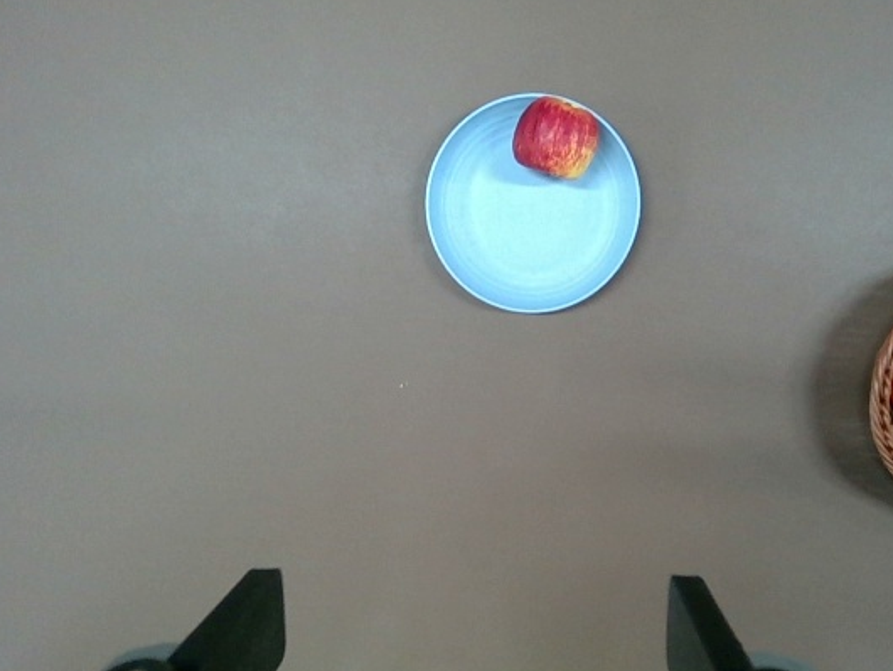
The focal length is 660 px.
Euclidean distance the blue plate at (516, 235) to the apple at (555, 139) (millimeters)	107
width across the apple (millimeters)	67
depth reading for the blue plate (millimeters)	625
distance camera to the apple (millimeters)	545
